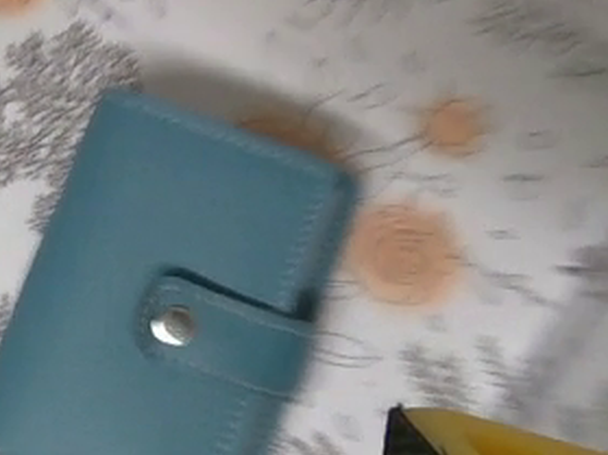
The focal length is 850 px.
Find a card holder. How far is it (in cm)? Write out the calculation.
Location: (155, 347)
Edges: (33, 265), (302, 372)
Size in the image = √((302 − 33)² + (372 − 265)²) = 289 px
Physical size ≈ 7.7 cm
Distance = focal length × physical size ÷ size in the image = 850 × 7.7 ÷ 289 = 22.6 cm
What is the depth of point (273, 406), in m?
0.22
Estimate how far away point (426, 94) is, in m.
0.24
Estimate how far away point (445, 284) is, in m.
0.23
